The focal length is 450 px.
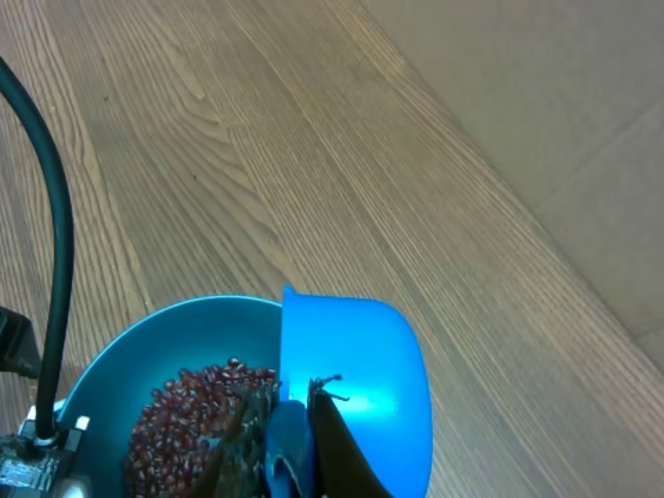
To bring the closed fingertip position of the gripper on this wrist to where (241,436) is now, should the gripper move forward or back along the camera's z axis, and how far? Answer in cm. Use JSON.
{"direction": "back", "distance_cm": 2.7}

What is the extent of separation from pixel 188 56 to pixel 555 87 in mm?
375

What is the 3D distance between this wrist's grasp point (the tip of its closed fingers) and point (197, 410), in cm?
20.3

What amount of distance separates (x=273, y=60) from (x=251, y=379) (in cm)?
37.7

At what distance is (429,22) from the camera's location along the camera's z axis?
0.511 metres

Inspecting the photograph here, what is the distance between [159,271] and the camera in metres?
0.361

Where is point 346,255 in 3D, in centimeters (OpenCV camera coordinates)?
(1.2, 0.6, 40.5)

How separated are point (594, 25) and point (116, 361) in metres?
0.424

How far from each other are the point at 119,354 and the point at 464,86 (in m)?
0.437

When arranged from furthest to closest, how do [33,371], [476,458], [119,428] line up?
[476,458], [119,428], [33,371]

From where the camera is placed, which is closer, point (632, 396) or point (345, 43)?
point (632, 396)

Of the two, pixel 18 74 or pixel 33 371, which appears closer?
pixel 33 371

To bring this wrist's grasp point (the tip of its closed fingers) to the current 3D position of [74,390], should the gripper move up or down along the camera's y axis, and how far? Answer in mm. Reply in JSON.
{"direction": "down", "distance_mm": 36}

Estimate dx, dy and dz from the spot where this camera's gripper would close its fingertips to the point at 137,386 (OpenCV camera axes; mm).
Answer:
(-109, 48, 165)

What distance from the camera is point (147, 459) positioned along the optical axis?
0.252 metres

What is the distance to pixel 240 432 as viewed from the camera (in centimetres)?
6.9

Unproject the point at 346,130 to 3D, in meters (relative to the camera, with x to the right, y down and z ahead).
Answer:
(0.014, -0.126, 0.480)

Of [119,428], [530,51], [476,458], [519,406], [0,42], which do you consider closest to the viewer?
[119,428]

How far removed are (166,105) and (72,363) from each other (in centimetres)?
26.8

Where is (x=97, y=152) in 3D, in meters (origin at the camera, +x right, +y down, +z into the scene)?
(-0.221, -0.090, 0.405)

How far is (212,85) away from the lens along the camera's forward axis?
475 mm

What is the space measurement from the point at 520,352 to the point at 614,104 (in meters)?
0.215

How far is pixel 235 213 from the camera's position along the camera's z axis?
402 millimetres

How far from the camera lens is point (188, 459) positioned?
256 mm

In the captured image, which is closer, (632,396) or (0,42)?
(632,396)

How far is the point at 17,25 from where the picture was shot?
464mm

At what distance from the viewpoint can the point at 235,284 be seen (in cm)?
37.0
